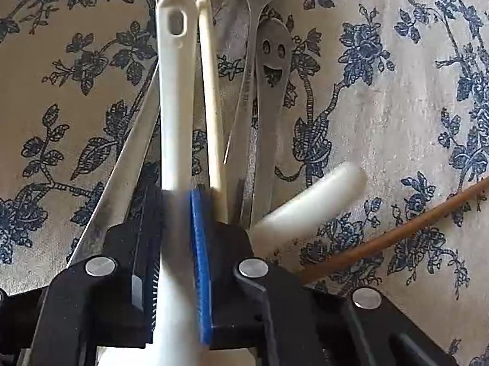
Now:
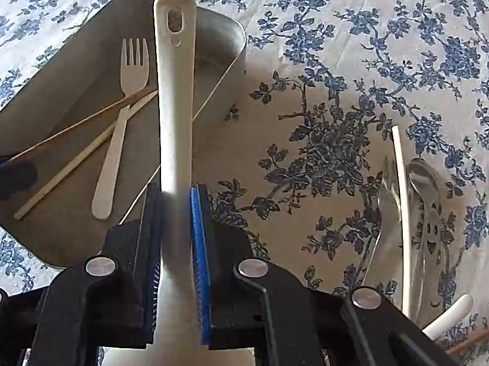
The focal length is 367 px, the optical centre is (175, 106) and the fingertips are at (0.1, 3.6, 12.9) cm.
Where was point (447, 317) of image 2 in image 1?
[315, 199]
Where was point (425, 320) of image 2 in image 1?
[268, 201]
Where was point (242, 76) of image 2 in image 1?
out of view
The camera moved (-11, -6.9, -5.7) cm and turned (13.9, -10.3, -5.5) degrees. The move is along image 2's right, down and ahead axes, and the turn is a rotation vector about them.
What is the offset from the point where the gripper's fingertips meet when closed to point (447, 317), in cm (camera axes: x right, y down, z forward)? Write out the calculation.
Match in image 1: (315, 199)
Lens distortion: too large to triangulate
Estimated depth: about 15.3 cm
Right of the camera: about 17.0 cm
Down from the camera: about 13.2 cm
Offset = (right, down, depth) - fingertips = (17.0, 13.2, 15.3) - (0.1, 3.6, 12.9) = (16.9, 9.6, 2.4) cm
Is that point where the fingertips would close? no
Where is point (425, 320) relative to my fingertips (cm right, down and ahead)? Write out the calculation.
Match in image 1: (268, 201)
Lens distortion: too large to triangulate
Estimated depth: about 16.5 cm
Right of the camera: about 16.2 cm
Down from the camera: about 13.9 cm
Offset = (right, down, depth) - fingertips = (16.2, 13.9, 16.5) - (0.1, 3.6, 12.9) = (16.1, 10.3, 3.6) cm
Is that point where the fingertips would close? no
